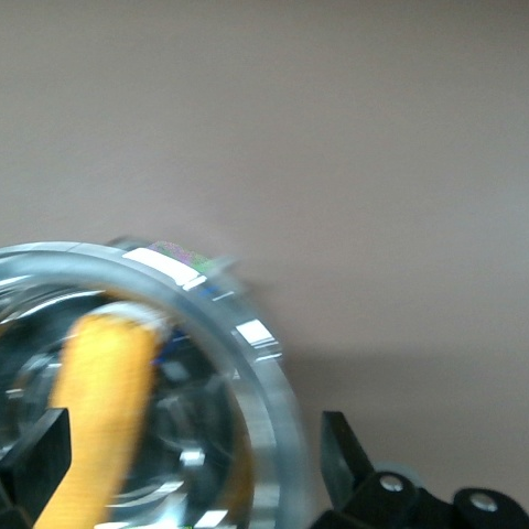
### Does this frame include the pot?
yes

